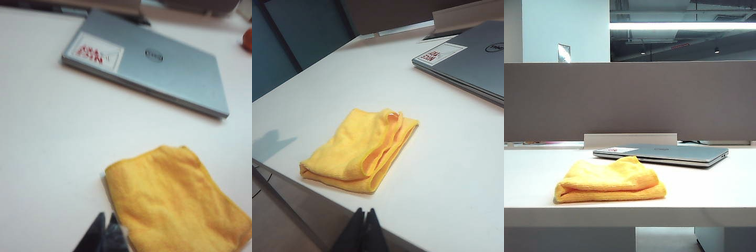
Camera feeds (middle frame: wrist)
Does the rag at (359,148) appear on the left or right relative to the tool tip?
Answer: Left
Give me the range from the camera to the rag at (359,148). [m]
Answer: 0.35 m
